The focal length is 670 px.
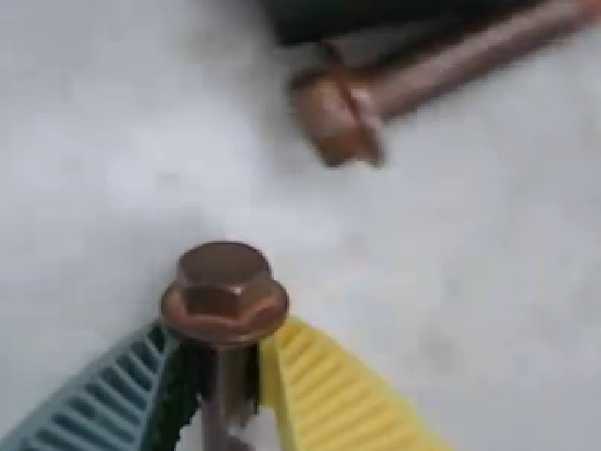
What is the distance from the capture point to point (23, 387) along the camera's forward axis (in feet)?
0.523

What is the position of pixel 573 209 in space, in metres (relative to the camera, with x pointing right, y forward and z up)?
(0.062, 0.159, 0.004)

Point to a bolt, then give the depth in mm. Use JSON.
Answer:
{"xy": [223, 292], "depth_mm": 113}

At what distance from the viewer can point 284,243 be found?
0.156m

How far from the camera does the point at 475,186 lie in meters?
0.156

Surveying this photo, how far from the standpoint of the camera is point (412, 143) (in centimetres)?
15.3

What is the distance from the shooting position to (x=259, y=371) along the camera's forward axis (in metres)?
0.122

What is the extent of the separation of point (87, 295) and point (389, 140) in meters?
0.079

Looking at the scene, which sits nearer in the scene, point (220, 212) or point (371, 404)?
point (371, 404)

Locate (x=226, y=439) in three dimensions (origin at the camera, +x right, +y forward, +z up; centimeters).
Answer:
(-1.4, 12.9, -4.1)

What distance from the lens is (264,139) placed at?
0.494ft

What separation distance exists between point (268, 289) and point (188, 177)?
0.045m

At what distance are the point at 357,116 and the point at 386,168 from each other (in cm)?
2.1

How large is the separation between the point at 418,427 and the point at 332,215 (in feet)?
0.217

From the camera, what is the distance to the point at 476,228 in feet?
0.518

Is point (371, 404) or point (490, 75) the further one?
point (490, 75)

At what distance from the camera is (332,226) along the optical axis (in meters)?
0.156
